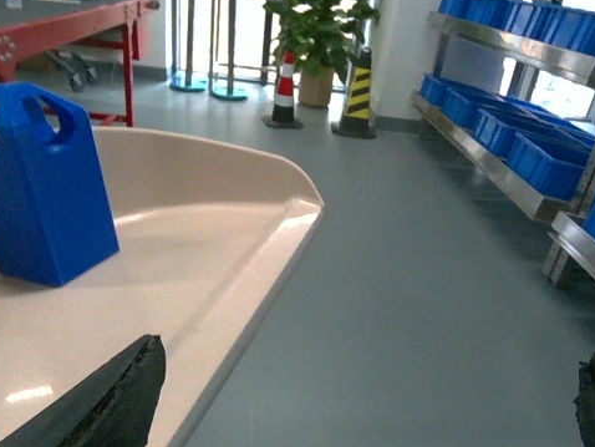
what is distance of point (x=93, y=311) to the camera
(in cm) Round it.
23 cm.
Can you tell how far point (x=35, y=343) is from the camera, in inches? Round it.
8 in.
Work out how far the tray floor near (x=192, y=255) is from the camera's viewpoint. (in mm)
270 mm.
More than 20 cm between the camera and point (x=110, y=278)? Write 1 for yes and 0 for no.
1
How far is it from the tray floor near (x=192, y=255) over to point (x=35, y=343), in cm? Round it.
9 cm.
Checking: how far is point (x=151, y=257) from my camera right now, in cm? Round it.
27 cm.
